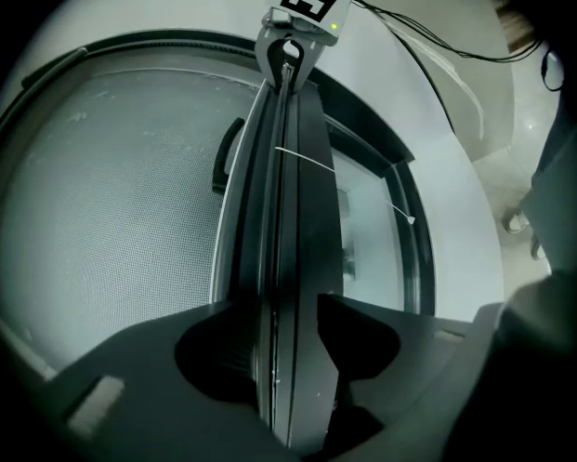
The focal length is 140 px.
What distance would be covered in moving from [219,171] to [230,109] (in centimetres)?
19.4

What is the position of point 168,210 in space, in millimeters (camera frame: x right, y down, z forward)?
(-151, -26, 144)

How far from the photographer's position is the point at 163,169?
0.149m

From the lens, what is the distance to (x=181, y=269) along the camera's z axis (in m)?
0.138

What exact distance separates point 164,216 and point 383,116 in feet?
2.708

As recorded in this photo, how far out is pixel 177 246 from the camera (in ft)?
0.464

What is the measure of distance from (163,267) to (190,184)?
4.39 inches

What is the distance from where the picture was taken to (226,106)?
0.219m

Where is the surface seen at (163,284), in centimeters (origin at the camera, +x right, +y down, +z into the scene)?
(-14.5, 6.3, 12.5)

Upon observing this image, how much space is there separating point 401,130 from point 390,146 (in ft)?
0.356

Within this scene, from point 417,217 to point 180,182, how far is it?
0.847m

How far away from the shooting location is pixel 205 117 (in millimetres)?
194

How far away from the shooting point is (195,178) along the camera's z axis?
167mm

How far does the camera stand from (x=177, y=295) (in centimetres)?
12.9

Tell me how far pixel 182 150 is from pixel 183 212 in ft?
0.344

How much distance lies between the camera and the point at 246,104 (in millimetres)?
243

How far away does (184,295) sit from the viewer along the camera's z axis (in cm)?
13.3

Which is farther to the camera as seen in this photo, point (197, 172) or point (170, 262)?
point (197, 172)

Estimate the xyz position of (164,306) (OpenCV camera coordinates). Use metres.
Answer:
(-0.143, 0.088, 0.119)
